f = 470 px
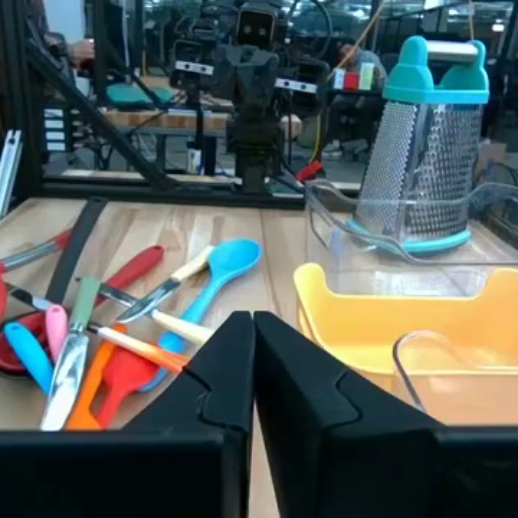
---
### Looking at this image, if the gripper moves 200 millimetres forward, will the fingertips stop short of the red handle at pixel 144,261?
yes

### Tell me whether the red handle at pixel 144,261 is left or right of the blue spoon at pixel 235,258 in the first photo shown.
left

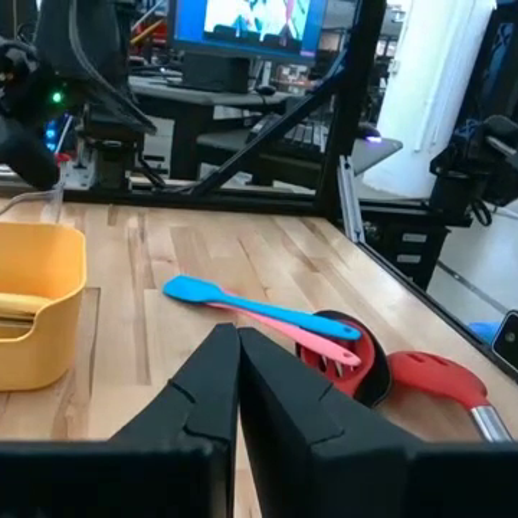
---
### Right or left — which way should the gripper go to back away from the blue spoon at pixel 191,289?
right

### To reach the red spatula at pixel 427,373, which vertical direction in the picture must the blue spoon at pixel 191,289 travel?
down

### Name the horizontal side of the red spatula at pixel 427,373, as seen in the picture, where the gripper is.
left

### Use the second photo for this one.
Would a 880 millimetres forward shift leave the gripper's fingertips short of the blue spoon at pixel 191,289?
no

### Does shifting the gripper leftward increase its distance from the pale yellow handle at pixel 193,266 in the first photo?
no

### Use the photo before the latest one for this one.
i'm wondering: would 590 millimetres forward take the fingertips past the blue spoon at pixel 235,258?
yes

